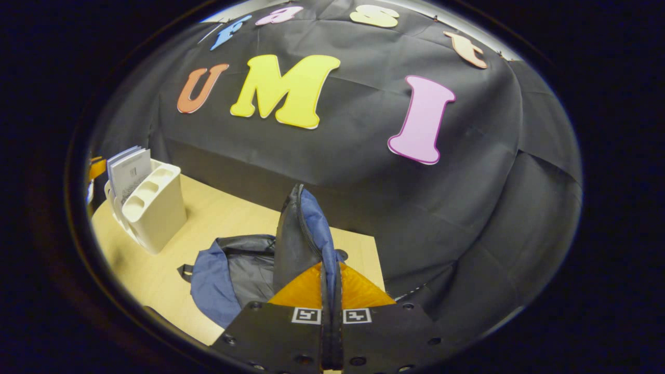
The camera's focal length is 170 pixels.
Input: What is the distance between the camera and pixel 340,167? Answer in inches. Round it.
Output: 19
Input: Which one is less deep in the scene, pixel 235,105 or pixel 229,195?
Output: pixel 235,105
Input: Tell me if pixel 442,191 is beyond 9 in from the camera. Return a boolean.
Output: True
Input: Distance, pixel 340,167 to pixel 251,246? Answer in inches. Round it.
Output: 14
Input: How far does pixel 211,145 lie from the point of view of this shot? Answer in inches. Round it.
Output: 21
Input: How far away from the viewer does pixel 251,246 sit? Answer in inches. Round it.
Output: 16
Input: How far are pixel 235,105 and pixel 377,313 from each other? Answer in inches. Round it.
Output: 28
